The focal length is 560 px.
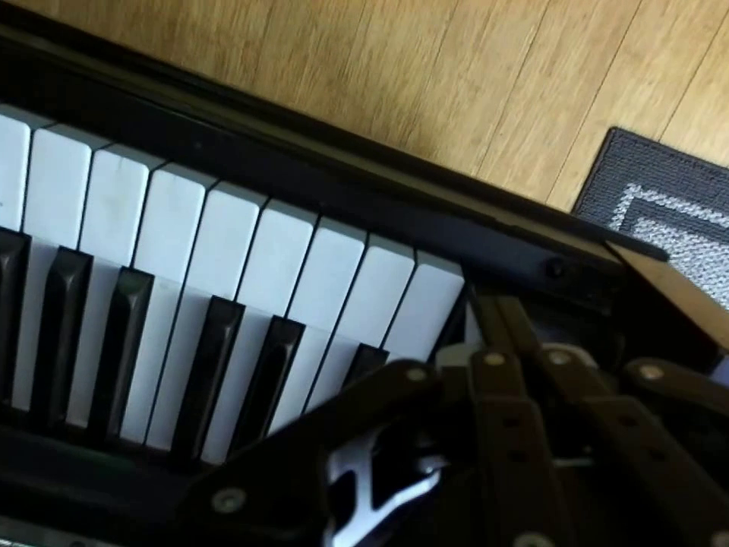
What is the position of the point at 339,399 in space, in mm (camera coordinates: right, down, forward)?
(-5, 25, 111)

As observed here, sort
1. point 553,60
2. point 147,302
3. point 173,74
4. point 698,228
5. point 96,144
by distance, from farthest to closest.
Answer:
point 698,228 > point 553,60 > point 173,74 > point 147,302 > point 96,144

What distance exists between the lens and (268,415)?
279 millimetres

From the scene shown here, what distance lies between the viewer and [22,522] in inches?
9.97

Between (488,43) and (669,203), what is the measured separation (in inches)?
17.98

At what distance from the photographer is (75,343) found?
0.269m

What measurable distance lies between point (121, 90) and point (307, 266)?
0.107 metres

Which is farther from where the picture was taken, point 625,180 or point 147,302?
point 625,180

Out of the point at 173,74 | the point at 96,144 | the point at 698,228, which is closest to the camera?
the point at 96,144

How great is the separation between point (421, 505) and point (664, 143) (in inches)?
42.93

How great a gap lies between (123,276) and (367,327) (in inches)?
4.35

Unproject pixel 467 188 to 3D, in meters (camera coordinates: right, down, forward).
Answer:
(0.055, -0.045, 0.293)

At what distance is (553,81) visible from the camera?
97.8cm

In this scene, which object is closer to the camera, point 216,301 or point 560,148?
point 216,301

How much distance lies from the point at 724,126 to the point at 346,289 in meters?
1.011

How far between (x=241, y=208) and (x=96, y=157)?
61mm

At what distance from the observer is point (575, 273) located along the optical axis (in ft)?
0.866

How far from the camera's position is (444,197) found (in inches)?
10.45

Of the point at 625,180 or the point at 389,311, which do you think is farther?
the point at 625,180

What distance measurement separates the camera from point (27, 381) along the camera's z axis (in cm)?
28.2

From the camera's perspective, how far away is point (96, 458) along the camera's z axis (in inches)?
11.11

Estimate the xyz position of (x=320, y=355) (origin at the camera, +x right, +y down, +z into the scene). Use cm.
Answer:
(-2.1, 3.9, 26.7)

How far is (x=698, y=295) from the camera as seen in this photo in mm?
254
